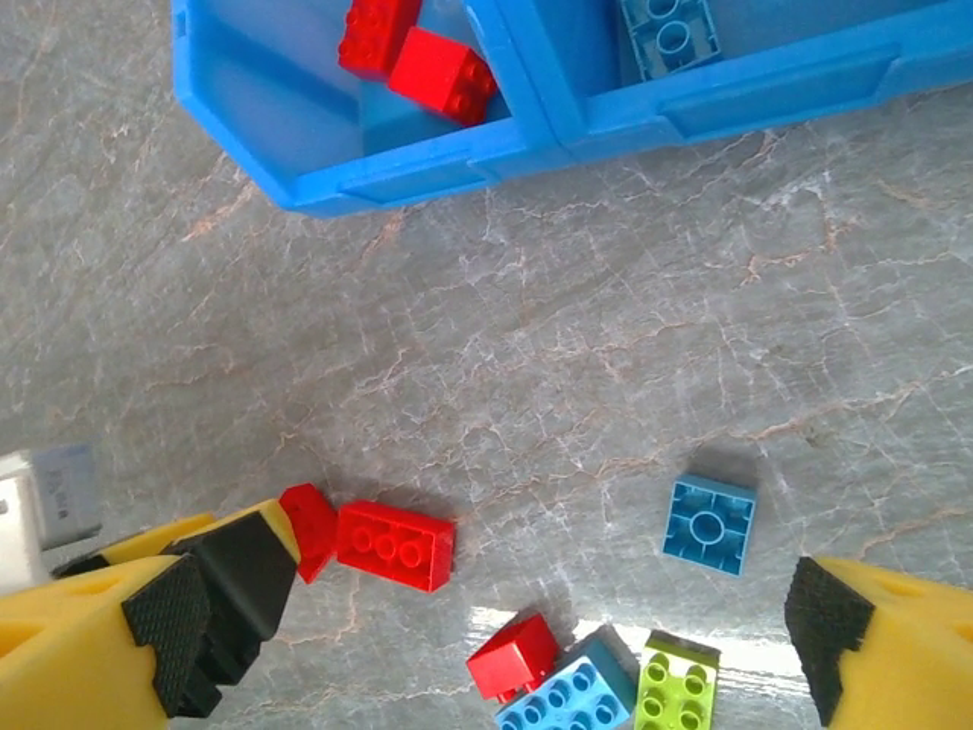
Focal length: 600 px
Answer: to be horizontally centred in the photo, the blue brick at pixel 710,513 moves left.
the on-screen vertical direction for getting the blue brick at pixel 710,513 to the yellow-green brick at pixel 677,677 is down
